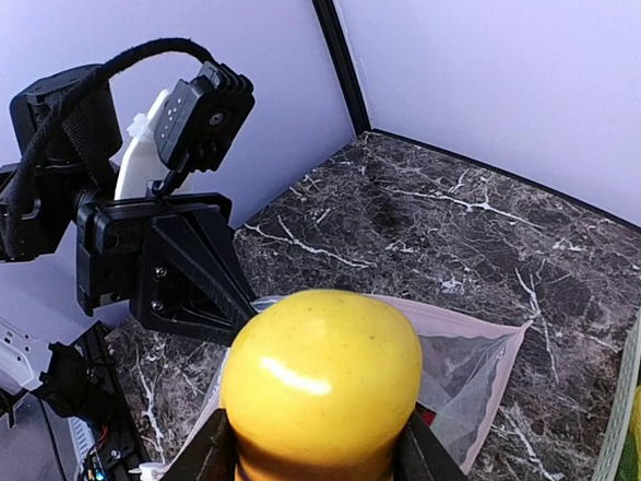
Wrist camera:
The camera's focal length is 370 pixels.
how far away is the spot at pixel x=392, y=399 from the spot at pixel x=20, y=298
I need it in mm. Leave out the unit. 729
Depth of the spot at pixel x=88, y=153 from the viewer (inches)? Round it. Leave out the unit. 8
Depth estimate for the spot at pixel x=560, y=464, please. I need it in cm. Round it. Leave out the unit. 28
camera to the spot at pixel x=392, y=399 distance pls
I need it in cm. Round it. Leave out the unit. 7
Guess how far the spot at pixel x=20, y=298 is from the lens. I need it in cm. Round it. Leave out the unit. 53
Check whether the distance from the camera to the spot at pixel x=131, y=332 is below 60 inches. Yes
